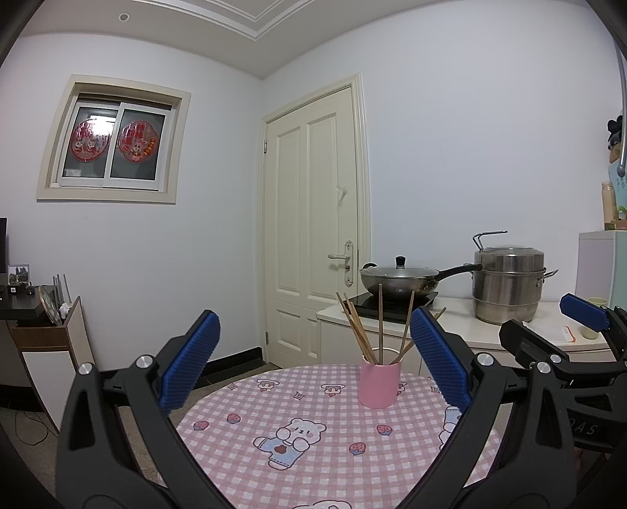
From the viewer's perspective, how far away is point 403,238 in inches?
44.81

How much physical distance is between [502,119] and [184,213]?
1.940 metres

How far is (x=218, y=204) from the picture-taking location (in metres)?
1.675

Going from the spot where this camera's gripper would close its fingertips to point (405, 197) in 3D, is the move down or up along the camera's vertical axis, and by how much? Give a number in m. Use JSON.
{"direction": "up", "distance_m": 0.255}

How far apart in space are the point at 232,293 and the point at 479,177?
69.23 inches

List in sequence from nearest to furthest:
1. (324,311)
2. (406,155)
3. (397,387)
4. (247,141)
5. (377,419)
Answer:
(377,419), (397,387), (324,311), (406,155), (247,141)

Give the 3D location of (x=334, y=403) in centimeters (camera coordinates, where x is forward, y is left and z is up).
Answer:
(41.6, -3.8, -33.1)

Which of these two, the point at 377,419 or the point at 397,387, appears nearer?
the point at 377,419

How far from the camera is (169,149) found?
1.403 metres

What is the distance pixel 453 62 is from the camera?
0.878m

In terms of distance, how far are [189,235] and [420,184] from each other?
1452 mm

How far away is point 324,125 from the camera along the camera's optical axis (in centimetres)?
146.4

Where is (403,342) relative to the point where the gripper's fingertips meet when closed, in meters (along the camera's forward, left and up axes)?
(0.264, -0.159, -0.148)

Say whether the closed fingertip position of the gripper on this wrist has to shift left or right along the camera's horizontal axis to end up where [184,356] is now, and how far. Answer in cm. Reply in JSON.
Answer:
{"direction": "left", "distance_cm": 5.1}

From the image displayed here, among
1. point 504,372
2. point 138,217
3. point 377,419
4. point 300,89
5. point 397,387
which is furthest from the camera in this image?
point 300,89

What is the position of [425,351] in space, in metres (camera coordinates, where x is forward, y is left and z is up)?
(0.094, -0.050, -0.050)

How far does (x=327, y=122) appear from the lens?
1.449m

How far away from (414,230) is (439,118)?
589 millimetres

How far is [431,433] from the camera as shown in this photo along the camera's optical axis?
284mm

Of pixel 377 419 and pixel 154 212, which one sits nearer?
pixel 377 419

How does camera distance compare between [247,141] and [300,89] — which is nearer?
[300,89]

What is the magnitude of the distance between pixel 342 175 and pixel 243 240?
934mm

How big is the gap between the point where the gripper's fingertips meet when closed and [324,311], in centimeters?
79.2

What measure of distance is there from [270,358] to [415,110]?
2.050m

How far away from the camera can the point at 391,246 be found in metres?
1.184

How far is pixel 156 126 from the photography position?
1.340 meters

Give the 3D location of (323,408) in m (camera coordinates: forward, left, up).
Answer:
(0.401, -0.015, -0.333)
